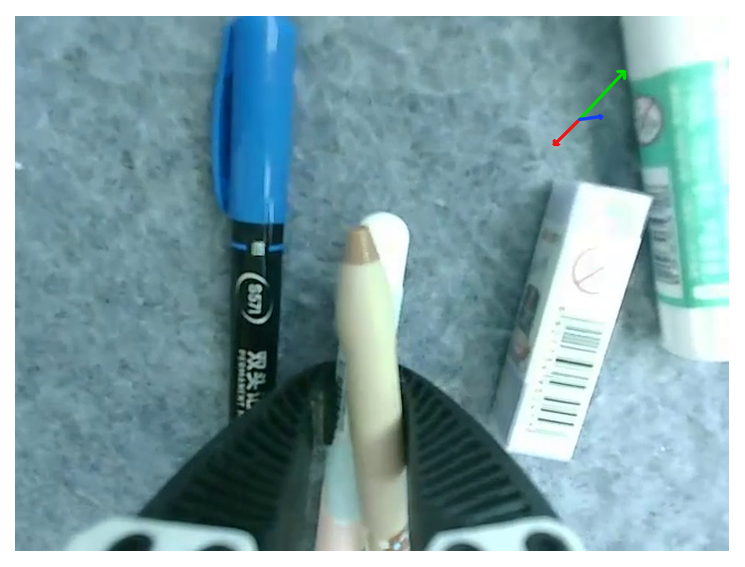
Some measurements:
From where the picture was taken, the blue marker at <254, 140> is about 9.7 cm away.
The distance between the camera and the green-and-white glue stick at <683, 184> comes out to 9.8 cm.
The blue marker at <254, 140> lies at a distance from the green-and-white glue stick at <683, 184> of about 8.4 cm.
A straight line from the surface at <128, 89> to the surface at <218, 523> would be 8.6 cm long.
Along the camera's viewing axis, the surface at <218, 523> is 7.8 cm out.
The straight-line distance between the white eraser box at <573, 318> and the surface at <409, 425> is 4.0 cm.
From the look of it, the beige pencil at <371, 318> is 9.5 cm from the camera.
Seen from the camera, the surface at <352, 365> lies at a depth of 10.0 cm.
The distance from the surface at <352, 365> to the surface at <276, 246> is 2.9 cm.
